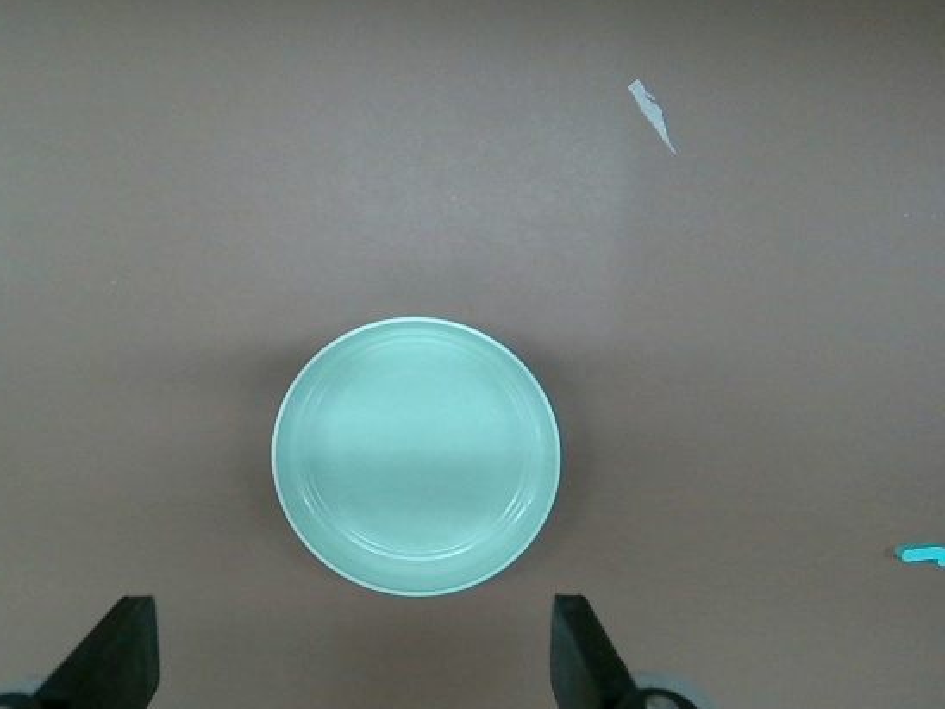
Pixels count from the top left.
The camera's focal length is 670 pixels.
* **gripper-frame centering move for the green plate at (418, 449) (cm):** right by 2.4 / down by 3.2
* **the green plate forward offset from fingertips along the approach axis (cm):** 31.7
